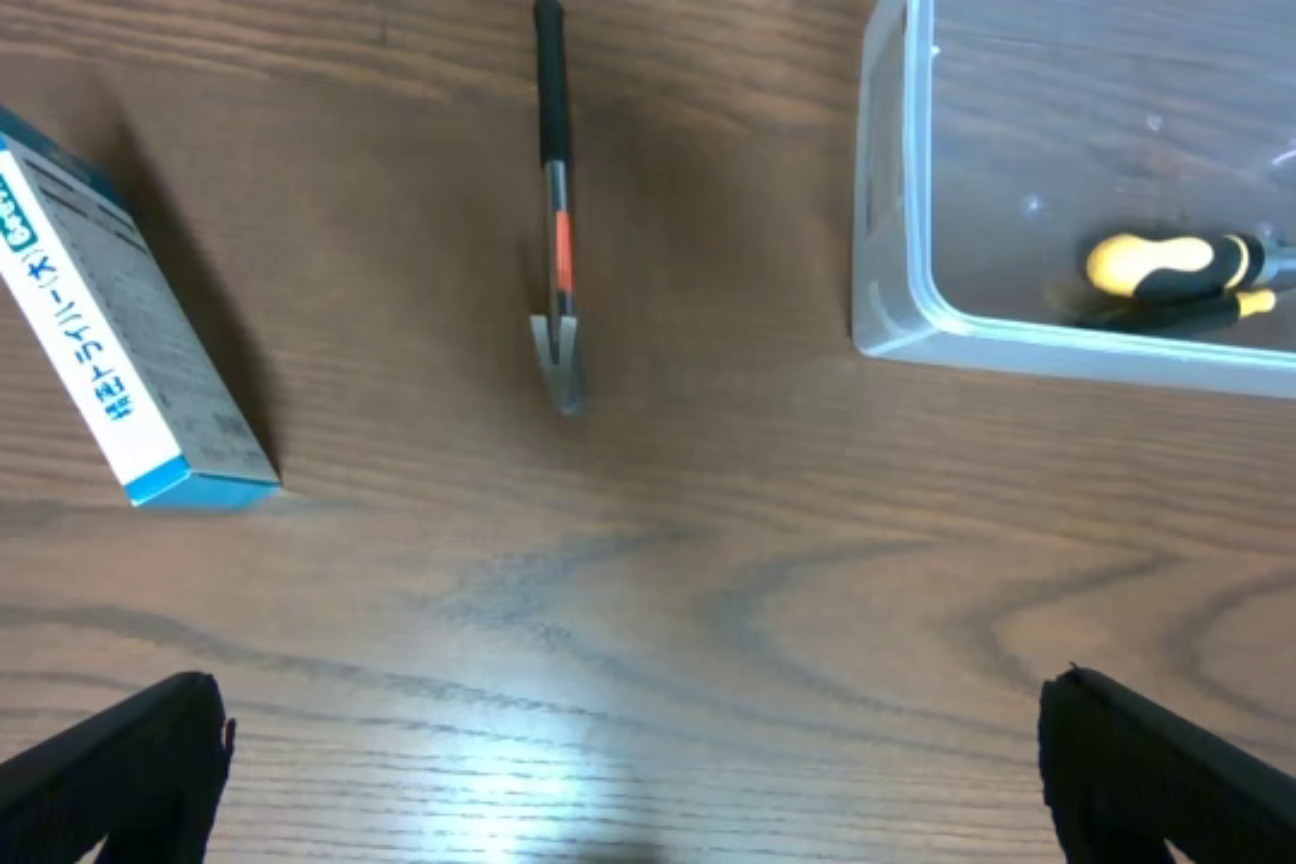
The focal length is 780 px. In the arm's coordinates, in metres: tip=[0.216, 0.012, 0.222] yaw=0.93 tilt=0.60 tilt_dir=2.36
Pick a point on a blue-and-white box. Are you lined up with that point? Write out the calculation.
Blue-and-white box: pixel (54, 224)
Spot straight below the gripper: (598, 591)
Gap right in the picture: about -0.183 m
Gap up in the picture: about 0.120 m
Picture right, in the arm's axes = (cos(yaw), sin(yaw)) = (cos(0.93), sin(0.93)) = (0.598, 0.802)
Picture up, in the arm's axes = (-sin(yaw), cos(yaw)) = (-0.802, 0.598)
Move = gap right * picture right + gap up * picture up = -0.183 * (0.598, 0.802) + 0.120 * (-0.802, 0.598) = (-0.206, -0.075) m
New position = tip + move = (0.216, 0.012) + (-0.206, -0.075) = (0.010, -0.063) m
Length of the move = sqrt((-0.206)^2 + (-0.075)^2) = 0.219 m
Lined up (within 0.02 m)? 0.219 >= 0.02, so no
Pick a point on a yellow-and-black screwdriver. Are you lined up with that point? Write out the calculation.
Yellow-and-black screwdriver: pixel (1184, 267)
Spot straight below the gripper: (598, 591)
Gap right in the picture: about 0.254 m
Gap up in the picture: about 0.145 m
Picture right, in the arm's axes = (cos(yaw), sin(yaw)) = (cos(0.93), sin(0.93)) = (0.598, 0.802)
Picture up, in the arm's axes = (-sin(yaw), cos(yaw)) = (-0.802, 0.598)
Move = gap right * picture right + gap up * picture up = 0.254 * (0.598, 0.802) + 0.145 * (-0.802, 0.598) = (0.036, 0.290) m
New position = tip + move = (0.216, 0.012) + (0.036, 0.290) = (0.252, 0.302) m
Length of the move = sqrt(0.036^2 + 0.290^2) = 0.292 m
Lined up (within 0.02 m)? 0.292 >= 0.02, so no
